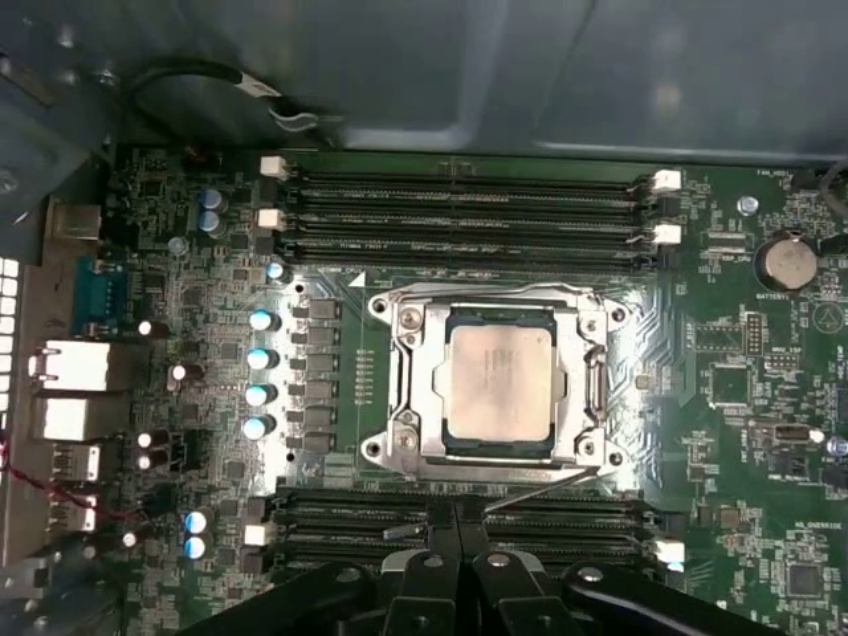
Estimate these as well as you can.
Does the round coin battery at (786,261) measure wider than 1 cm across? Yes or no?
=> yes
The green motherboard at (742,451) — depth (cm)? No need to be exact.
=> ~20 cm
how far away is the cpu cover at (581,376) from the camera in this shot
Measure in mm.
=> ~199 mm
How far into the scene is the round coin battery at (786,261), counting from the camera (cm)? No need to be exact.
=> ~20 cm
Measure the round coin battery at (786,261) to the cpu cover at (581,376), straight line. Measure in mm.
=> ~93 mm
